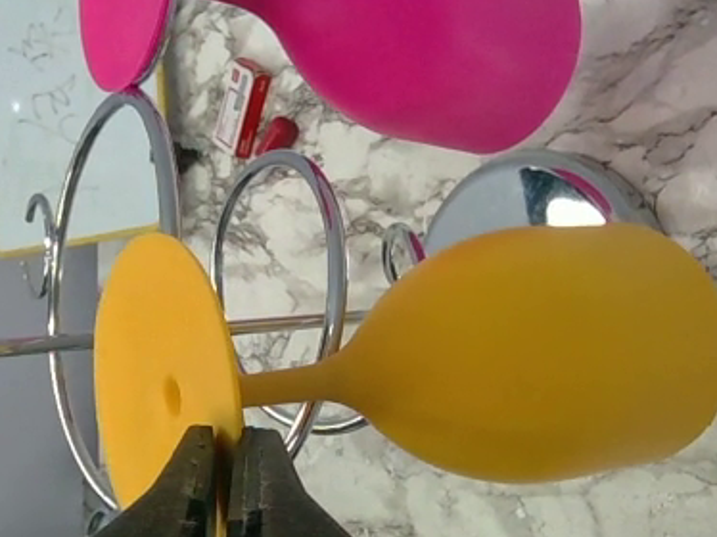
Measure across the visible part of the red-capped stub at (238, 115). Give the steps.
Physical span ~ 7.0 cm
Endpoints: (229, 151), (252, 62)
Apparent span = sqrt((252 - 229)**2 + (151 - 62)**2) = 92 px
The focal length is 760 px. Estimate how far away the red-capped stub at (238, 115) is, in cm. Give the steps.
Distance from the camera = focal length * physical span / apparent span = 760 * 7.0 / 92 = 57.8 cm
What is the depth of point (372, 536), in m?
0.51
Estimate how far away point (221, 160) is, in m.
0.65
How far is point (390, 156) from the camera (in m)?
0.48
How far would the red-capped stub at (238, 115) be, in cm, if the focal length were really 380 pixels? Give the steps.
Distance from the camera = focal length * physical span / apparent span = 380 * 7.0 / 92 = 28.9 cm
